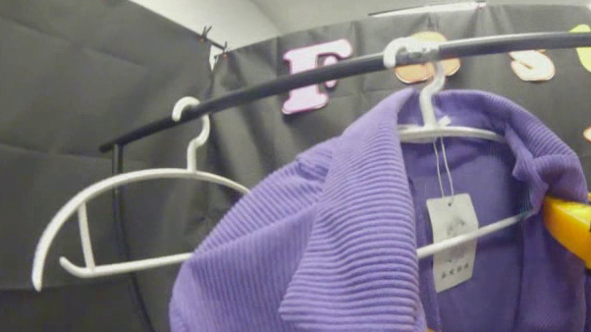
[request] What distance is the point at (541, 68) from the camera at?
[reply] 80.4 cm.
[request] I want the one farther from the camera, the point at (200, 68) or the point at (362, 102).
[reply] The point at (200, 68).
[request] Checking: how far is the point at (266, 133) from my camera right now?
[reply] 121.0 cm.
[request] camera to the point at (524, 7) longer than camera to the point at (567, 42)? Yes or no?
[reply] Yes.
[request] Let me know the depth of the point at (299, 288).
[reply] 11.7 cm.
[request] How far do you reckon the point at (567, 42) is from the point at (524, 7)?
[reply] 115.9 cm.
